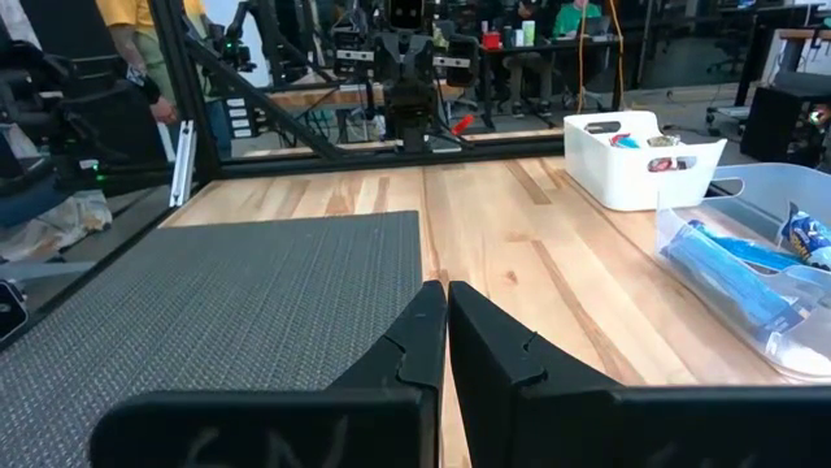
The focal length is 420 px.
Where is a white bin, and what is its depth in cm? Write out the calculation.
Location: (610, 169)
Edges: (566, 160), (718, 160)
Size in pixels = 718 − 566 = 152 px
Real size ≈ 18.9 cm
Distance = focal length × real size / size in pixels = 420 × 18.9 / 152 = 52.2 cm
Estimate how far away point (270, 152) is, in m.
0.901
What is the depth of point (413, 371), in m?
0.063
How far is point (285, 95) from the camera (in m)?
1.686
